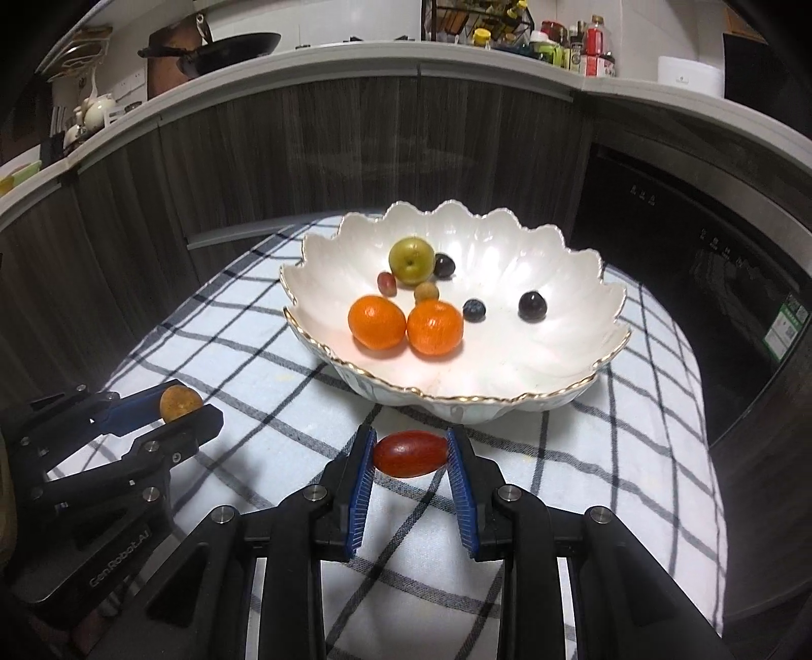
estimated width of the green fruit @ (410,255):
4 cm
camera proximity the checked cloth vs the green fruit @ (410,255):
the checked cloth
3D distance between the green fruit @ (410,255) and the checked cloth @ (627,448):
26 cm
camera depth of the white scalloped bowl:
24 cm
